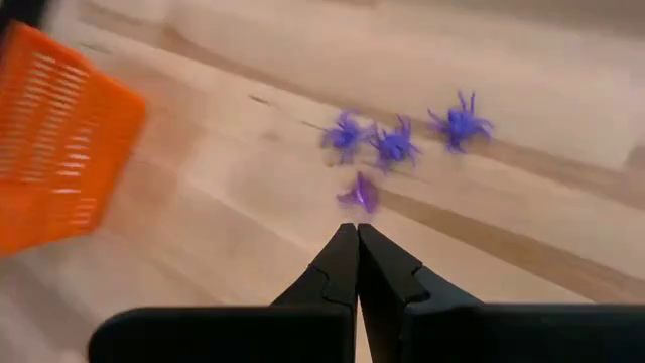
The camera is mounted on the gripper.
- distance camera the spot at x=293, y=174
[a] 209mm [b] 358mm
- [a]
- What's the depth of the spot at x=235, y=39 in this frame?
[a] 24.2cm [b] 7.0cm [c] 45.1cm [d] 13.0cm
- [a]
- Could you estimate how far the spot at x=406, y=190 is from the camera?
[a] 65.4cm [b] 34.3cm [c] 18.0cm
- [c]
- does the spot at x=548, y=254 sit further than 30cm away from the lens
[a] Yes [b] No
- [b]
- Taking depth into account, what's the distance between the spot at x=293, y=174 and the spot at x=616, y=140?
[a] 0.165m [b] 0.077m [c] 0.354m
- [a]
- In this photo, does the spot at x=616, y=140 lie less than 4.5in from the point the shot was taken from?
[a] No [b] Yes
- [a]
